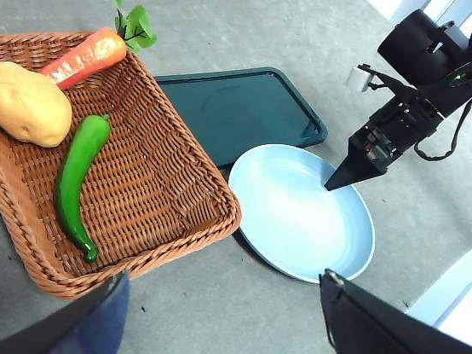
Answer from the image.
The separation between the fingertips and the plate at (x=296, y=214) measures 36.9 cm.
From the hand camera's perspective, the potato is offset from the gripper centerline by 3.4 cm up.
Relative to the jaws, the side-to-side position of the potato is 18.4 cm left.
Looking down the gripper's axis, the fingertips are behind the potato by 24.6 cm.
To be level with the dark green pepper, the gripper must still advance 23.5 cm.
The separation between the fingertips and the wicker basket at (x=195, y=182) measures 28.0 cm.
